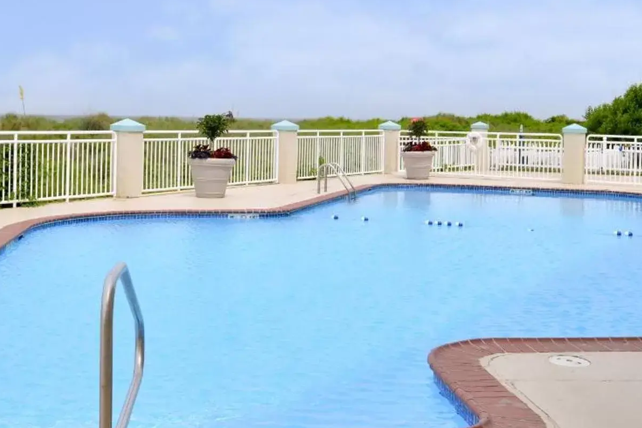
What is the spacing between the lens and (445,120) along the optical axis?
48847 mm

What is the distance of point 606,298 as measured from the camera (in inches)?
308

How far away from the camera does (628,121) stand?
136 feet

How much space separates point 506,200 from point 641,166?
569cm

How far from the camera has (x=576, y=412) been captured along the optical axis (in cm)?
392

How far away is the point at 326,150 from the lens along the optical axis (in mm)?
18571

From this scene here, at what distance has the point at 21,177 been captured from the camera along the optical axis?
12.4 metres

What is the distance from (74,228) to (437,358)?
290 inches

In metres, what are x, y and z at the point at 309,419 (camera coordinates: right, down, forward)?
(-0.07, 1.12, 4.60)

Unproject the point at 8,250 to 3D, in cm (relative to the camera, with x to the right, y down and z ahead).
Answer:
(-348, 40, 910)

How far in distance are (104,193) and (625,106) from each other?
33.8 meters

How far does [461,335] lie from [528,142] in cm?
1615

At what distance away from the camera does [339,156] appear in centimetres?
1816

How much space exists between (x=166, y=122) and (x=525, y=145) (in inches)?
1090

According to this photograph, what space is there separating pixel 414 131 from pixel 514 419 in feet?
52.4

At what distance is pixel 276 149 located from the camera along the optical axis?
17.4 m

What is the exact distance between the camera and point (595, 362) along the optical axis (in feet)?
16.0

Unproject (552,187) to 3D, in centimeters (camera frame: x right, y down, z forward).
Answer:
(481, -56, 1776)
